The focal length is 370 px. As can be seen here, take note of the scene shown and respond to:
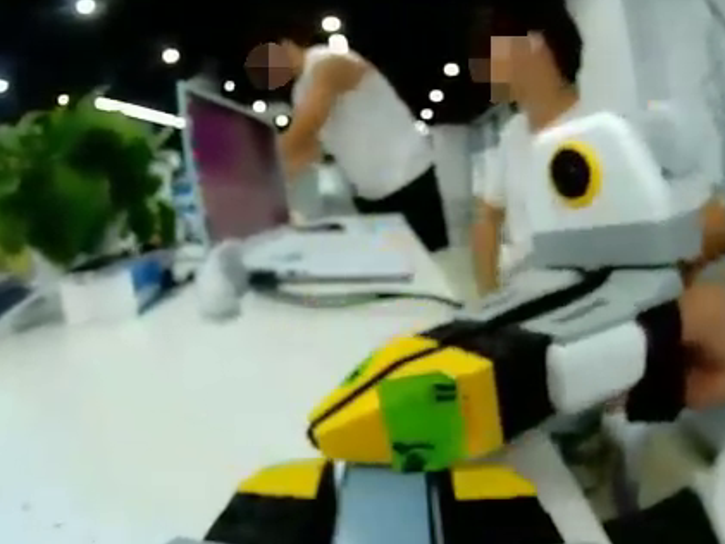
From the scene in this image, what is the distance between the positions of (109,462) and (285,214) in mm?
645

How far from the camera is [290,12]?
298.1cm

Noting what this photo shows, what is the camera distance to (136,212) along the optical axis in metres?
0.398

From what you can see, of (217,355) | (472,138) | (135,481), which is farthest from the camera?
(472,138)

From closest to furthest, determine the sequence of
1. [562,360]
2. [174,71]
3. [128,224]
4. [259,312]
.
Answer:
1. [562,360]
2. [259,312]
3. [128,224]
4. [174,71]

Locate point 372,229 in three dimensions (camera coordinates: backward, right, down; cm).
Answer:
(-85.5, 2.3, -9.8)

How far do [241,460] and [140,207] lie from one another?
0.393m

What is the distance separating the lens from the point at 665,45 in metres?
1.374

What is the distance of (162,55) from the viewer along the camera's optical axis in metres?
3.256

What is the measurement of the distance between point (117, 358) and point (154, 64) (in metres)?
4.717

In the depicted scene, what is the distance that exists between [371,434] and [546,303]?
94mm

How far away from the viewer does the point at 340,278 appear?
1.339ft

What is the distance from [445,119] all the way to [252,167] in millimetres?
5832

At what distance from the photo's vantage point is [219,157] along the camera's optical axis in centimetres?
47.1

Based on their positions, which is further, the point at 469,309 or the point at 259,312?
the point at 259,312

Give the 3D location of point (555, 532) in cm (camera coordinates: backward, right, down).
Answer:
(-5.6, 4.0, 5.6)

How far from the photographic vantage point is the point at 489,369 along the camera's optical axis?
0.271ft

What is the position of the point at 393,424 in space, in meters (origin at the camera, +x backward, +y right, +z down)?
(-0.083, 0.007, 0.037)

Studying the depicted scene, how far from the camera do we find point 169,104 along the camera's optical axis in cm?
434.9

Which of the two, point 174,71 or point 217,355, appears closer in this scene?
point 217,355

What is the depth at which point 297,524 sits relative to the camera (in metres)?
0.070

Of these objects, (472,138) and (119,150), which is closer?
(119,150)

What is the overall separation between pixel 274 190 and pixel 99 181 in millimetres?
396
